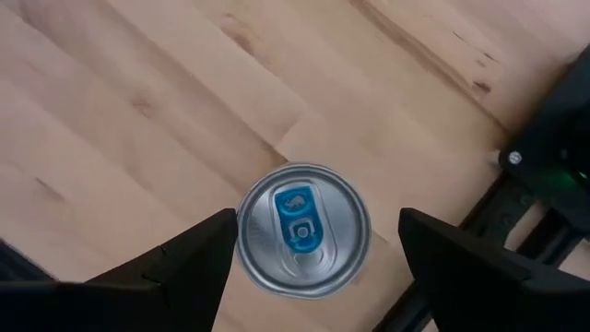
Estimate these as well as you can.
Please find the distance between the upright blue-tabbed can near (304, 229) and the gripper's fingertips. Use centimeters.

~0.7 centimeters

